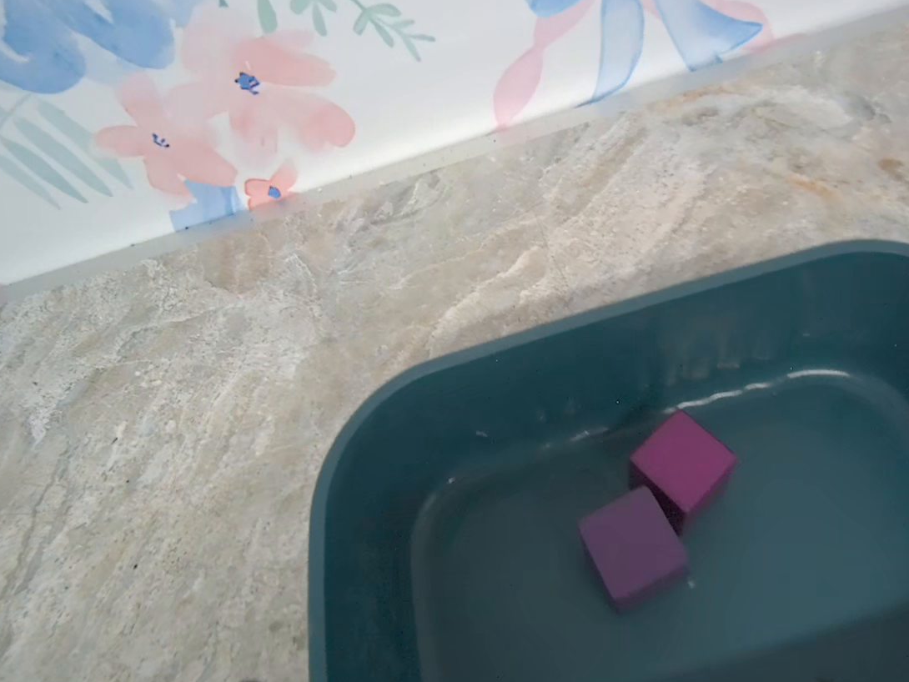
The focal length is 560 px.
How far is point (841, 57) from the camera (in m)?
0.346
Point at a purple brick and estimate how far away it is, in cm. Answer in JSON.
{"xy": [630, 541], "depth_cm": 19.7}
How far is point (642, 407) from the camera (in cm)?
24.6
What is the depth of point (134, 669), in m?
0.237
